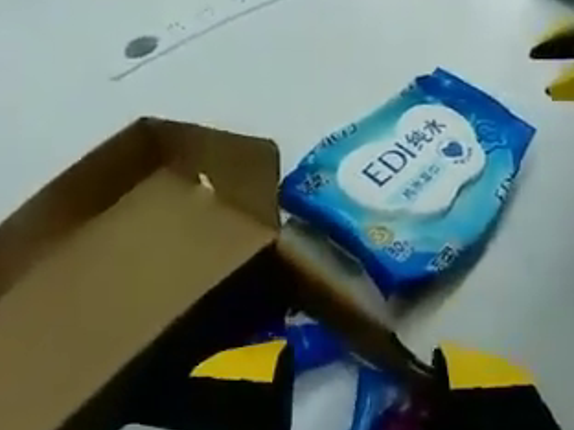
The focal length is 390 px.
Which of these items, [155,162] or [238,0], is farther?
[238,0]

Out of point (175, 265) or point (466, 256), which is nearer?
point (175, 265)

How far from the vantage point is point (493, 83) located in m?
0.34

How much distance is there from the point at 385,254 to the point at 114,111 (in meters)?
0.28

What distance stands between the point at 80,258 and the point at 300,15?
0.34 m

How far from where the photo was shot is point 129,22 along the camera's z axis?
41.0cm

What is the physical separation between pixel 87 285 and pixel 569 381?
30.4cm

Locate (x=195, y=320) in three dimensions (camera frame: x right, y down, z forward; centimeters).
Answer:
(-3.9, 4.4, 15.5)

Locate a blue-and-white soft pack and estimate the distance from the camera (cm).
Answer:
(335, 416), 15.5 cm

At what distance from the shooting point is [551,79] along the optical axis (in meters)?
0.34

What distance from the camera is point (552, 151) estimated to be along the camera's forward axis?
289mm

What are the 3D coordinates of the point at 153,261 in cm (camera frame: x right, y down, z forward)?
(-6.7, 2.4, 18.6)

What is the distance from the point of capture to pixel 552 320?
216mm

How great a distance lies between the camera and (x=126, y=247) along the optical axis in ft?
0.68

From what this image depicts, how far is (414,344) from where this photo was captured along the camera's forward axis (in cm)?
22.0

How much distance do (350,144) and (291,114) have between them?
85 mm

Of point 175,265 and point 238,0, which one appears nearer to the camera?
point 175,265

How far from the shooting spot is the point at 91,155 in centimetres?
24.3
